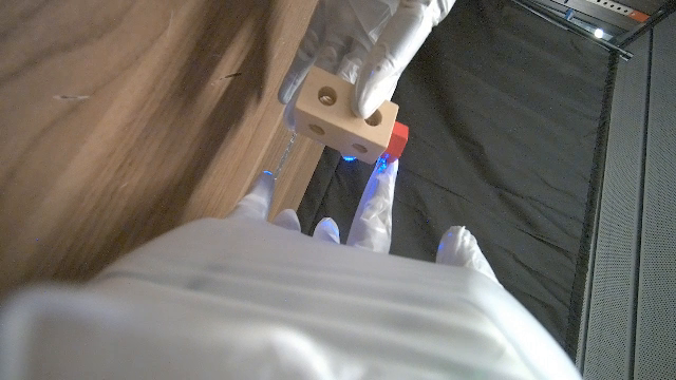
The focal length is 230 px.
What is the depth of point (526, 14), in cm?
86.4
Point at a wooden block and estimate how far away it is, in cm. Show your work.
Pixel: (327, 121)
Edge pixels: (299, 96), (389, 139)
Span in the image = √((389 - 299)² + (139 - 96)²) = 100 px
Actual span ≈ 5.5 cm
Depth = focal length × actual span / span in the image = 230 × 5.5 / 100 = 12.7 cm
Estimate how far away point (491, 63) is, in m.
0.803
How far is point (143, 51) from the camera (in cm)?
12.9
